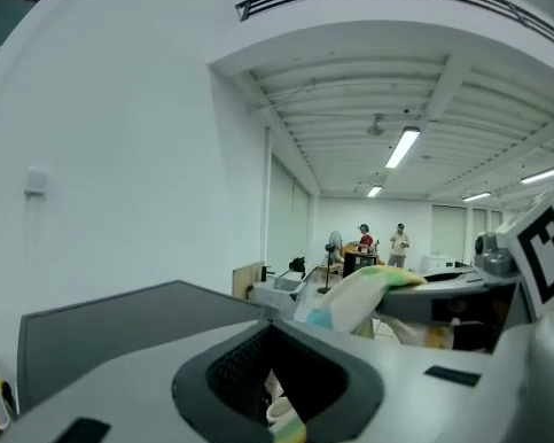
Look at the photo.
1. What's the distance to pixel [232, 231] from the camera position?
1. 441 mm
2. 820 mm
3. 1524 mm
3.
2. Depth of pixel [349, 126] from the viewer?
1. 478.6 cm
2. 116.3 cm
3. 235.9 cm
3.
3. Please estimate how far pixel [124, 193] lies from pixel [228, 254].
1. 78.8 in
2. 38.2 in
2.
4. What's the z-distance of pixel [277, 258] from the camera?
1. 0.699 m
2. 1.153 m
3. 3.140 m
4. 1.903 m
3.
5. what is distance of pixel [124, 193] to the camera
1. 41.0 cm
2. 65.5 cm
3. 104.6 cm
2.
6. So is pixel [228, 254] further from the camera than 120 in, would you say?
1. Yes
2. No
2.
